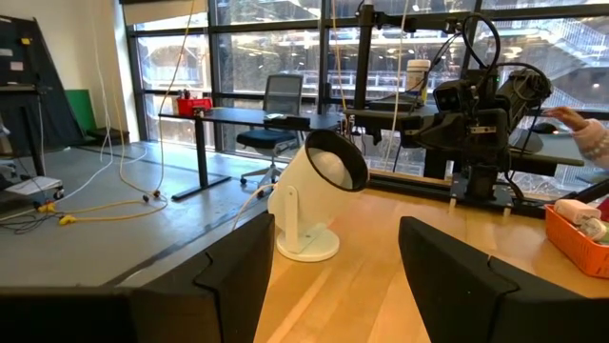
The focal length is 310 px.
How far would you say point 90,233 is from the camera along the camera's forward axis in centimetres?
219.7

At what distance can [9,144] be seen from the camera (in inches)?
116.99

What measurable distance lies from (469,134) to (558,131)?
1088 mm

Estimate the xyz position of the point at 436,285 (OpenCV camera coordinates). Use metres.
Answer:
(0.034, 0.029, 0.081)

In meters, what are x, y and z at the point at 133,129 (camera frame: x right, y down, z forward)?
(-2.609, -0.684, 4.597)

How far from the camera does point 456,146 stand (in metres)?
0.52

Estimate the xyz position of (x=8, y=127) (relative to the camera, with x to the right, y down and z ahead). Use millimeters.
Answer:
(-2768, -439, 2823)

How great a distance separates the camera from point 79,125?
174.67 inches

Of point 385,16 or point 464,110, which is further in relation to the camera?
point 385,16

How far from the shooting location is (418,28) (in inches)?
47.28

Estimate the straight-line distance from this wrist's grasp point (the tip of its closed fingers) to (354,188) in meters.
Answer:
0.34

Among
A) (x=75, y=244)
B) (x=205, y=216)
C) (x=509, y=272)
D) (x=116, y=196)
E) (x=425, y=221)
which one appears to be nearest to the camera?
(x=509, y=272)

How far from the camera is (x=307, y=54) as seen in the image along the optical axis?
349.5 cm

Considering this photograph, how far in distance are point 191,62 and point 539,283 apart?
4612mm

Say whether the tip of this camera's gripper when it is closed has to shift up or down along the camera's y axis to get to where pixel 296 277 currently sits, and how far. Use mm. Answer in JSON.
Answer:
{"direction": "down", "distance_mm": 125}

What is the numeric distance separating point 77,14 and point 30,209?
3113 millimetres

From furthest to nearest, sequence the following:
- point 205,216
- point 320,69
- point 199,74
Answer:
point 199,74
point 320,69
point 205,216

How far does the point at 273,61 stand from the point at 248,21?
56.5 cm

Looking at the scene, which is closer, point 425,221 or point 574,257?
point 574,257

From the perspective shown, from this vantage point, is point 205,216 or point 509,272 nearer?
point 509,272

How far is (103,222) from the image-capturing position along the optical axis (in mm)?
2374

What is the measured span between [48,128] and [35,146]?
4.999 ft

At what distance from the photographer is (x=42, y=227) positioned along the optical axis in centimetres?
228.0

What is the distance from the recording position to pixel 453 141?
515 mm

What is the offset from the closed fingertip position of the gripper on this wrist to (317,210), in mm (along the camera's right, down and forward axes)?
(4, 31, 330)

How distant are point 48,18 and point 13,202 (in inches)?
121.70

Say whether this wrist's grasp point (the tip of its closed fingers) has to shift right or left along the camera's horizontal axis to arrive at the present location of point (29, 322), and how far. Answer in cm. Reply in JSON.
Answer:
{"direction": "left", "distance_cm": 4.3}
